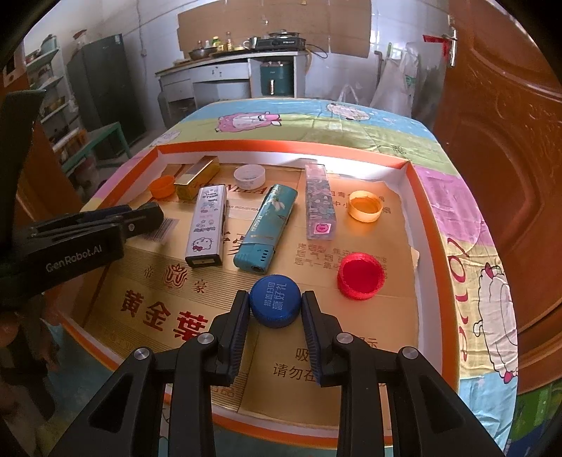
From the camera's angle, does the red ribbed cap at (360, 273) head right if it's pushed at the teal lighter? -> No.
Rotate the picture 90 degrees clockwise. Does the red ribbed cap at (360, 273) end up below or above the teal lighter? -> Below.
